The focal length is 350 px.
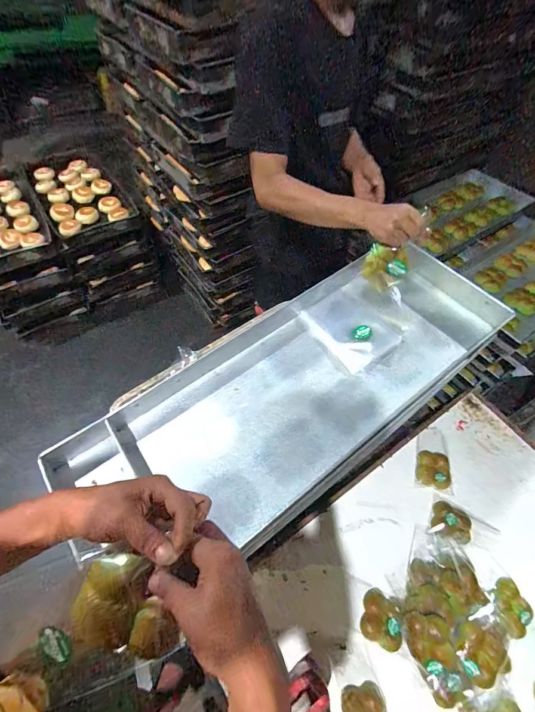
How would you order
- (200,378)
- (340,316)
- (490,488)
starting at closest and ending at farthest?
(200,378) → (340,316) → (490,488)

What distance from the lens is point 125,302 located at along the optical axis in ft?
6.459

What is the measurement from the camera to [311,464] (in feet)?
2.228

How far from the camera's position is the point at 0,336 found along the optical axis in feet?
5.999

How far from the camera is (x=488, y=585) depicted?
37.27 inches

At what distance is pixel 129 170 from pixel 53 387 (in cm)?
134.4

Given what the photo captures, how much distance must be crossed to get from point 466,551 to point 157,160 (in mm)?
1825

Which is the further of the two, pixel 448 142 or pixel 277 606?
pixel 448 142

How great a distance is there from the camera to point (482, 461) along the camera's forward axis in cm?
122.1

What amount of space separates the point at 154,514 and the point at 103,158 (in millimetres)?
2467

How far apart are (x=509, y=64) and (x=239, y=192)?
1.103 metres

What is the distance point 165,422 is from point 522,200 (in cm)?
183.9

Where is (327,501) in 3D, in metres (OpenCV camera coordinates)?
(0.187, 0.454, 1.083)

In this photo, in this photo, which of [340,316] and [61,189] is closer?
[340,316]

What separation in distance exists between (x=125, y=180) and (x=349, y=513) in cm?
223.3

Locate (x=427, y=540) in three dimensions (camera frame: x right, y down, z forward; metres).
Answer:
(0.473, 0.547, 1.031)

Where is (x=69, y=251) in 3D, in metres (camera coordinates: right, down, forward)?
(-0.972, -0.511, 1.710)

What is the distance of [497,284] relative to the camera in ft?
4.233

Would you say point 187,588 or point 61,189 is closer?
point 187,588

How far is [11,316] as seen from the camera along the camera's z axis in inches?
70.19

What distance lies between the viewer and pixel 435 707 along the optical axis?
0.823 m

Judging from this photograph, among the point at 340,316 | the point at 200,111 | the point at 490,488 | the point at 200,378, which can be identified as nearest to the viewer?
the point at 200,378

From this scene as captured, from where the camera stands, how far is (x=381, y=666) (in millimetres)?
863
